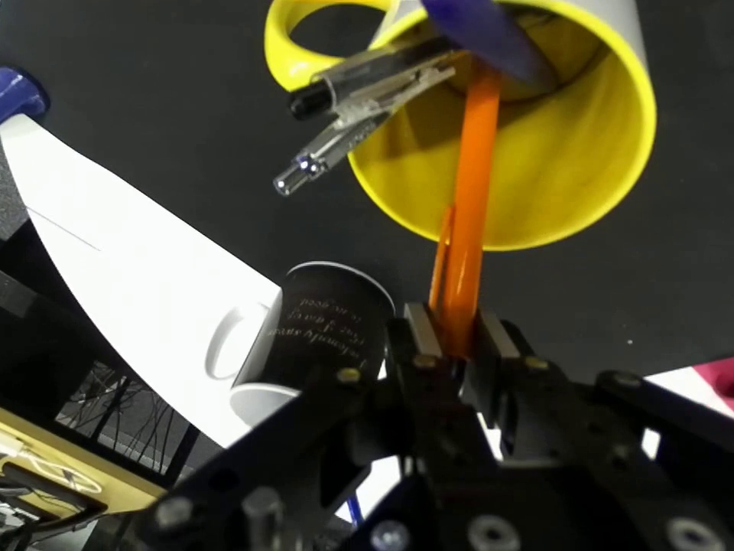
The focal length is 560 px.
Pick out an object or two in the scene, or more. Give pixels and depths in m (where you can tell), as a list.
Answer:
- orange pen (474, 164): 0.160 m
- black-tipped pen (355, 79): 0.142 m
- black cup (328, 337): 0.334 m
- clear-barrelled pen (332, 149)

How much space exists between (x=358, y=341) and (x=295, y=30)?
0.588ft

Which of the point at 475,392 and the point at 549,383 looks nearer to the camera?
the point at 549,383

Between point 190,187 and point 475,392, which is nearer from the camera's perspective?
point 475,392

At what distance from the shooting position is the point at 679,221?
0.909 feet

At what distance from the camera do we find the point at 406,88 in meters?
0.15

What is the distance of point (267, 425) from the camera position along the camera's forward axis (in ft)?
0.34

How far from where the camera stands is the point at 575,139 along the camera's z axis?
0.19m

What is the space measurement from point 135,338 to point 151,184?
24.3 cm

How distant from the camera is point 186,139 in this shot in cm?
32.0

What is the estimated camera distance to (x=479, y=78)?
6.44 inches

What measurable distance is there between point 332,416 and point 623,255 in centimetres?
24.7

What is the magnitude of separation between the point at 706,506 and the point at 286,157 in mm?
269

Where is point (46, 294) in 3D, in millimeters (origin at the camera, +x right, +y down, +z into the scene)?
(-704, 41, 1199)

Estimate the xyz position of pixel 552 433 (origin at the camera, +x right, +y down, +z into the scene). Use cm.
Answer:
(3.5, 3.0, 10.5)

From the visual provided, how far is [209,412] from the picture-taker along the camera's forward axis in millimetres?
638

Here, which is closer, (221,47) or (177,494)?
(177,494)

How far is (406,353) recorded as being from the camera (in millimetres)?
139
